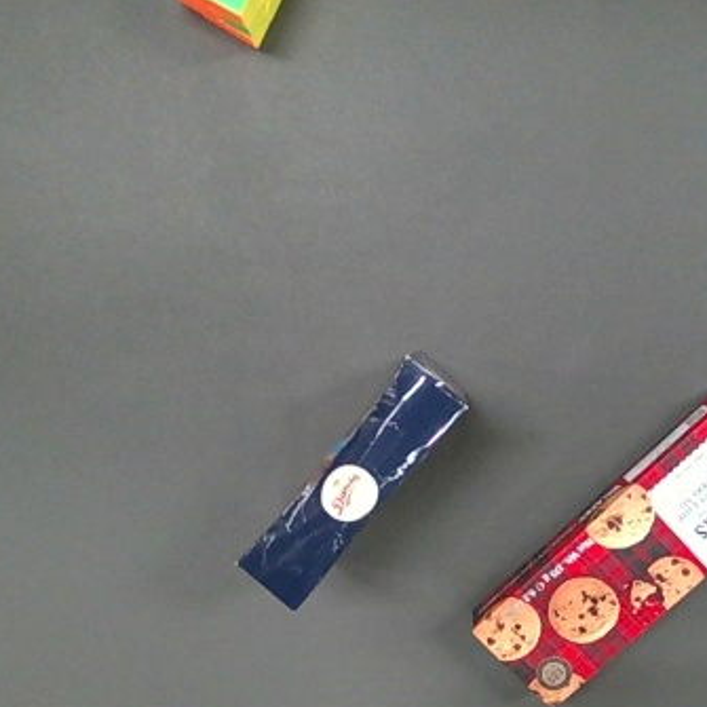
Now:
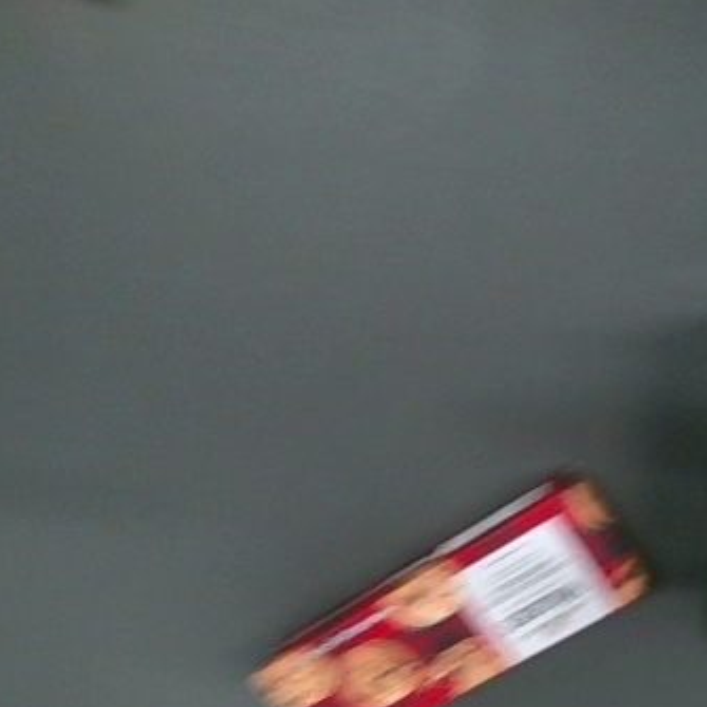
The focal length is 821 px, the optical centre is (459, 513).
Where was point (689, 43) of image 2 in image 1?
out of view
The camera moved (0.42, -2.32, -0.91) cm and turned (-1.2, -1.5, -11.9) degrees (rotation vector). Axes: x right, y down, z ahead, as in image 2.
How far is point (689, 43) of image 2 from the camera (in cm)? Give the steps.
Match in image 1: out of view, so can't triangulate
Estimated depth ≈ 37.9 cm
